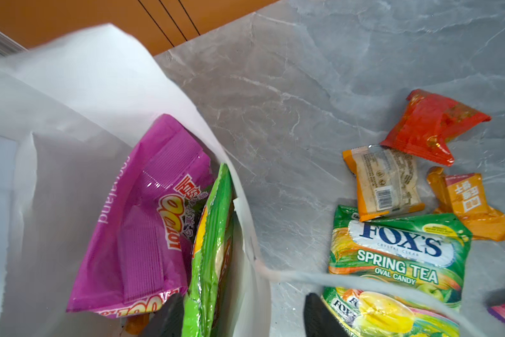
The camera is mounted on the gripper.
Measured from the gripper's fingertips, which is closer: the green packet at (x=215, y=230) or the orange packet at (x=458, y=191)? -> The green packet.
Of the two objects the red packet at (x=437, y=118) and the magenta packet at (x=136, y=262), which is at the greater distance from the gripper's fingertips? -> The red packet.
